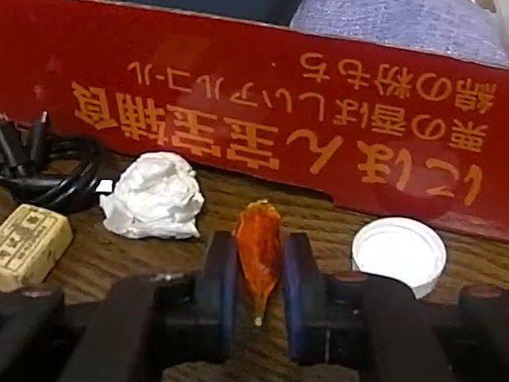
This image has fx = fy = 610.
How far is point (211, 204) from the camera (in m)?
0.221
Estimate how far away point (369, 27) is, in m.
0.250
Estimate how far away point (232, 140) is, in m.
0.214
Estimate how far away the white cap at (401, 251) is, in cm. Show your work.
Actual size ≈ 3.1 cm
Opposite edges: (356, 232), (444, 270)
Size in the image = √((444 - 356)² + (270 - 232)²) = 96 px
Depth = focal length × actual size / size in the image = 610 × 3.1 / 96 = 19.7 cm
